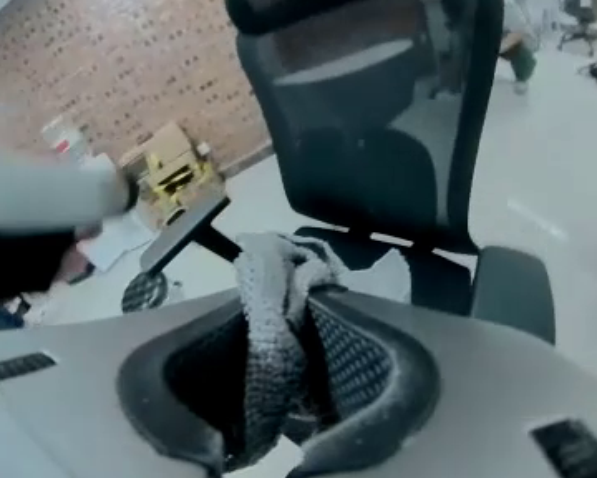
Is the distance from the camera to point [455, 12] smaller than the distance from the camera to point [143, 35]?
Yes
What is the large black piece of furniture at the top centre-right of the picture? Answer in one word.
Chair
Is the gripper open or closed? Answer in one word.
Open
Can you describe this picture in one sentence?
A gripper is near a rumpled grey cloth, with a black mesh-backed office chair behind it and a cardboard box by a brick-patterned wall.
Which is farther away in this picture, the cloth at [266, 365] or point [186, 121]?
point [186, 121]
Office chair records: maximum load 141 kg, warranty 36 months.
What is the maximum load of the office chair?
141 kg
